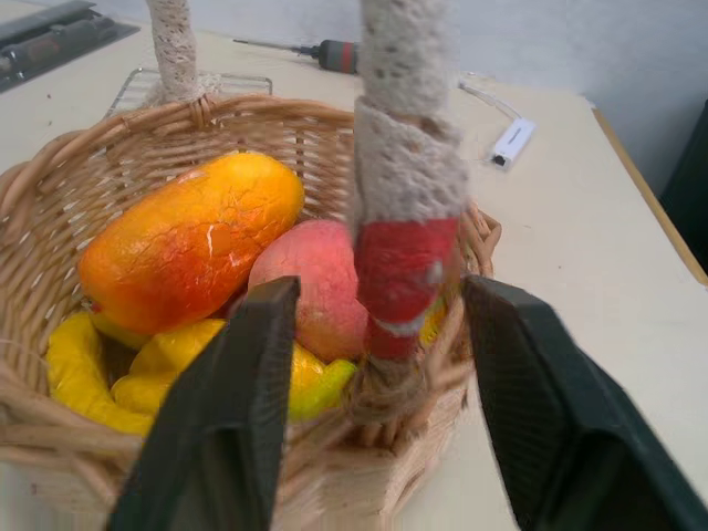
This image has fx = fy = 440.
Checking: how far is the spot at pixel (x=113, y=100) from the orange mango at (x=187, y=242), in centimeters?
Around 36.4 cm.
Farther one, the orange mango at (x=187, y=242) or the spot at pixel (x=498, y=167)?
The spot at pixel (x=498, y=167), I'd say.
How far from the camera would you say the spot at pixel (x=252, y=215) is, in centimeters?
Roughly 20.6 cm from the viewpoint.
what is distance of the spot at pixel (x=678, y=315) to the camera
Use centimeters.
30.6 cm or so.
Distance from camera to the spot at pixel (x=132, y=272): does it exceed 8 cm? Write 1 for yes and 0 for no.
1
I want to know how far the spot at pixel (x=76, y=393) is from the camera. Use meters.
Roughly 0.172 m.
